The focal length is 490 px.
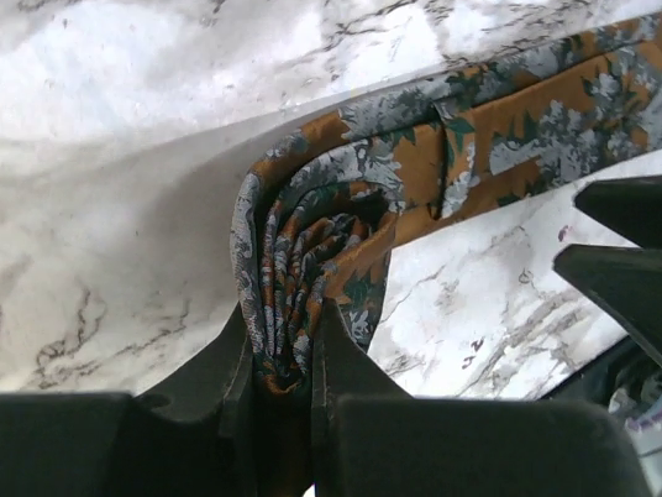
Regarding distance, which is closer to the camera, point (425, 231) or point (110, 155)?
point (110, 155)

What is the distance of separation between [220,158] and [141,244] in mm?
36

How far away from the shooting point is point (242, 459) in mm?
80

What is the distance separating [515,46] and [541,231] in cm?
10.6

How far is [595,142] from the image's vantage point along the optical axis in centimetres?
23.8

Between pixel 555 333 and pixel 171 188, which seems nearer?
pixel 171 188

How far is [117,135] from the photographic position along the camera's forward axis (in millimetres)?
130

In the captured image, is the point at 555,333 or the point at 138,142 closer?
the point at 138,142

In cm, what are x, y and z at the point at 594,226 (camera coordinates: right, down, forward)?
(15.8, -1.3, 29.4)

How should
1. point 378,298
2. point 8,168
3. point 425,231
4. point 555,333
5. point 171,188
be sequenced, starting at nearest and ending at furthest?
1. point 8,168
2. point 171,188
3. point 378,298
4. point 425,231
5. point 555,333

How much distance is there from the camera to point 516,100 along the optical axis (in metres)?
0.195

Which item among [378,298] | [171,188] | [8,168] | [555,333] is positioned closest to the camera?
[8,168]

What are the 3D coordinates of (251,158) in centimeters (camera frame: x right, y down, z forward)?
(-2.6, -2.9, 15.4)

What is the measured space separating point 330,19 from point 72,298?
0.379ft

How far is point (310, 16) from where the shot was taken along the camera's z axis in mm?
146

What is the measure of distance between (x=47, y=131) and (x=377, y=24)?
0.105 meters

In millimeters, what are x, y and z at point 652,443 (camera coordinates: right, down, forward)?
(355, 215, 541)

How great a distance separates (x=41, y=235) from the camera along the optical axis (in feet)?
0.424

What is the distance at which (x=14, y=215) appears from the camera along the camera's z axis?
0.124 metres

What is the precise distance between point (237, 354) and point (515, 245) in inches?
7.78

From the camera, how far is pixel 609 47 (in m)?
0.223

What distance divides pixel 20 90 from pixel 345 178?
0.310 ft

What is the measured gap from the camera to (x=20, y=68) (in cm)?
11.2
